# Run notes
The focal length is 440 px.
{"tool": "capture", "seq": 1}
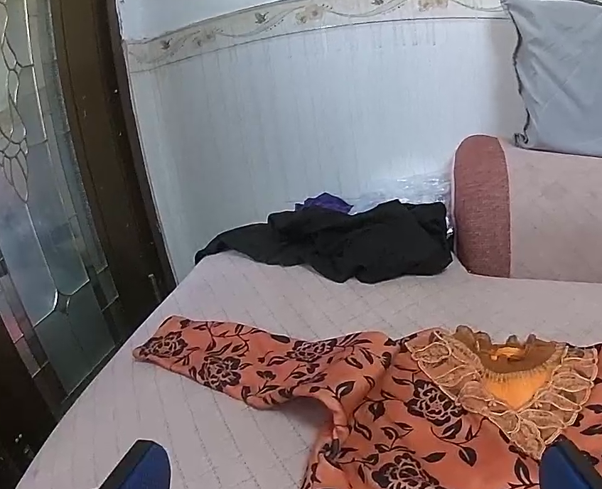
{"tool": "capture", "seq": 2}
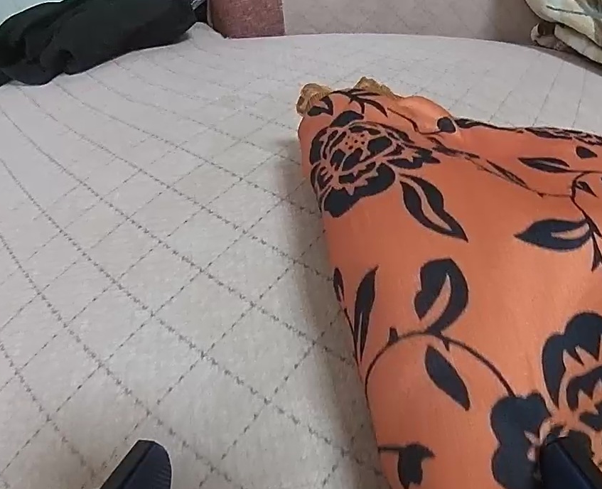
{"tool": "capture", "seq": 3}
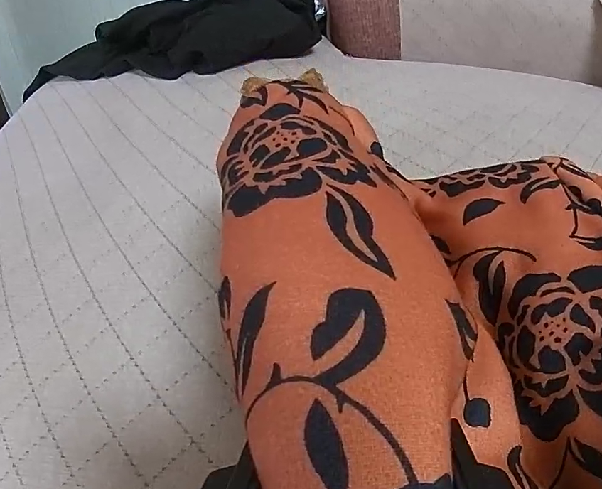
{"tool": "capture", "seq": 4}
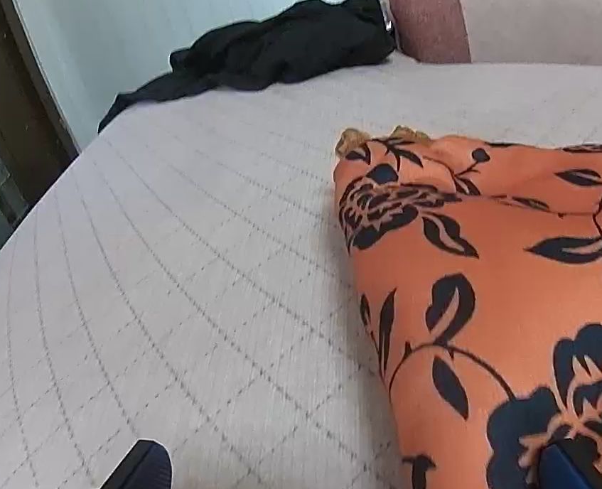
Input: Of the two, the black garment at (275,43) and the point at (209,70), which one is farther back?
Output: The point at (209,70) is the more distant one.
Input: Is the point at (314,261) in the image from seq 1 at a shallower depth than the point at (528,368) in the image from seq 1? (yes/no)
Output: No
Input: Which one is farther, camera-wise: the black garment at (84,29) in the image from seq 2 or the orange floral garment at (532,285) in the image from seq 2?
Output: The black garment lies farther out.
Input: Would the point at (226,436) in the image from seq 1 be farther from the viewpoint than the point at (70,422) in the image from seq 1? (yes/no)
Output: No
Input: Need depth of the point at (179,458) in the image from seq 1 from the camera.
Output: Maybe 41.8 cm.
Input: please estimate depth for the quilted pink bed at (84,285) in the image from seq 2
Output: Estimated at 19.5 cm.
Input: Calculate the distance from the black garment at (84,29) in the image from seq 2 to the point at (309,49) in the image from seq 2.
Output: Just about 25.9 cm.
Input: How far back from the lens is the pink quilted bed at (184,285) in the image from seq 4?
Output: It's about 26.6 cm away.
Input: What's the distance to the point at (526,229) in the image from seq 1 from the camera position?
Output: It's about 67.3 cm away.
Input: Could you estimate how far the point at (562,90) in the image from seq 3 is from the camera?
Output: Looks like 46.4 cm.
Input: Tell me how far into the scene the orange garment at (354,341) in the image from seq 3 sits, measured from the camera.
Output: 8.9 cm, roughly.
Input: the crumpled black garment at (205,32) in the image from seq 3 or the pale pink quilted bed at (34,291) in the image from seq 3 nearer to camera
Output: The pale pink quilted bed is the nearer one.
